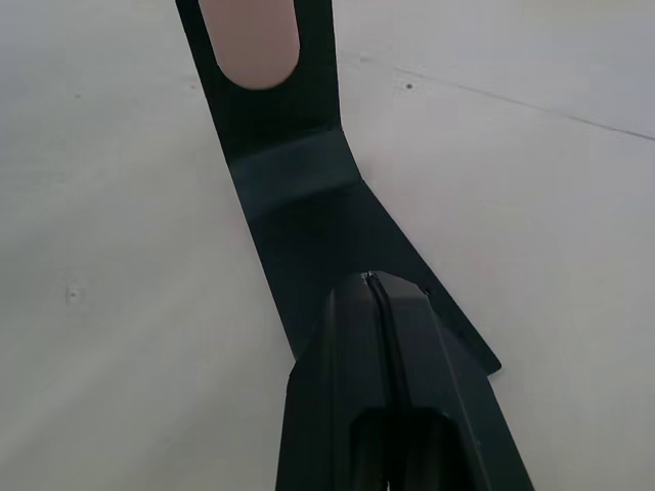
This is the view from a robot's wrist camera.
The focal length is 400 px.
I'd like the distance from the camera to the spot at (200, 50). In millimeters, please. 124mm
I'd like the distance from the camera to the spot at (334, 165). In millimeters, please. 172mm
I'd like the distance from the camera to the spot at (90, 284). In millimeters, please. 157mm
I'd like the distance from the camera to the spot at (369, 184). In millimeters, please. 185mm
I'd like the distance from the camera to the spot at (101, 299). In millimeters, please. 152mm
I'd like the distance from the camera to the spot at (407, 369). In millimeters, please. 60mm
